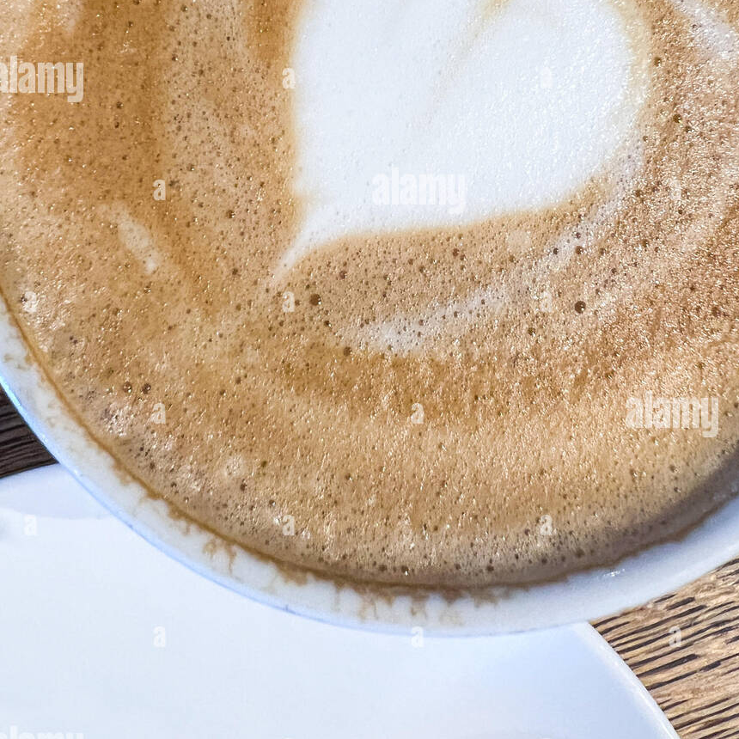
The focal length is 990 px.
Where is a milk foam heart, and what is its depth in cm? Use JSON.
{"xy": [451, 83], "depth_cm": 11.6}
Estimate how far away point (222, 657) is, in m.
0.134
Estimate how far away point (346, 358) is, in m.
0.115
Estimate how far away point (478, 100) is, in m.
0.116
